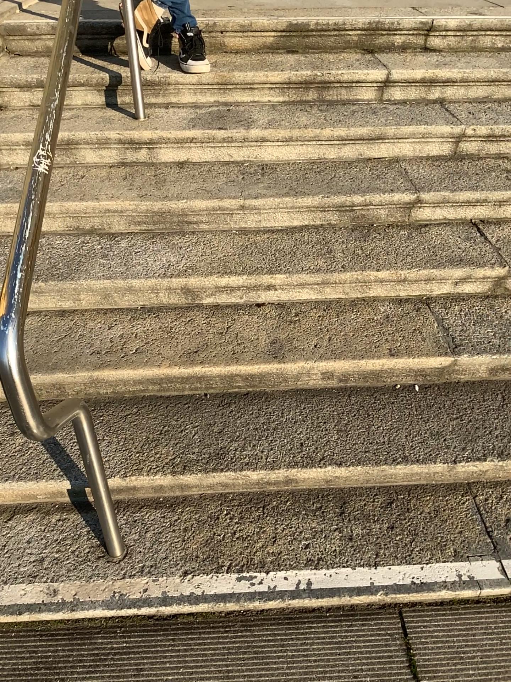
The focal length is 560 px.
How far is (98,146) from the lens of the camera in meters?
2.27

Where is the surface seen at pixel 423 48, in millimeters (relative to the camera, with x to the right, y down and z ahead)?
(780, -1319, 2605)

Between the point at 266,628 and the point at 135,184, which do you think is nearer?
the point at 266,628

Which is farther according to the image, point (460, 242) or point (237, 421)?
point (460, 242)

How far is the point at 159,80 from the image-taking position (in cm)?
241

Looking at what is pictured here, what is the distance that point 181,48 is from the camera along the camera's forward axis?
7.86ft

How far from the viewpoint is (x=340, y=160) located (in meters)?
2.27

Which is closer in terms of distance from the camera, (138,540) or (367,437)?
(138,540)

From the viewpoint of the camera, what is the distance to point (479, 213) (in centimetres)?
216

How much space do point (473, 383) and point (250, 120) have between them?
138 cm

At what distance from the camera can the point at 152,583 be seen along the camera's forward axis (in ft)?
4.79

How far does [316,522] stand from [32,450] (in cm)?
85

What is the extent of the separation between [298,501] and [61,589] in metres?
0.68

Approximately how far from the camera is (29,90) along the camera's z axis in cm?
242

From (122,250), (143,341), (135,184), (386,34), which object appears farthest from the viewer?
(386,34)

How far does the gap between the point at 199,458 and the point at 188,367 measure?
0.96ft

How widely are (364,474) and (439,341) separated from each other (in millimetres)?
528

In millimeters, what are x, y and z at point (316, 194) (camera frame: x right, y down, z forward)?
(236, -527, 2139)

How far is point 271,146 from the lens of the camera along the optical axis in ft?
7.34

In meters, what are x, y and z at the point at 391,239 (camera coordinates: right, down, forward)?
(0.51, -0.35, 2.10)

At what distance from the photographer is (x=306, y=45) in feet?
8.54

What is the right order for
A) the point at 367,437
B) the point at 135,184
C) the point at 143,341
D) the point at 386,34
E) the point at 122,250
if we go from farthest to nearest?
the point at 386,34 → the point at 135,184 → the point at 122,250 → the point at 143,341 → the point at 367,437

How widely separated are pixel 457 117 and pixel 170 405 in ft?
5.64
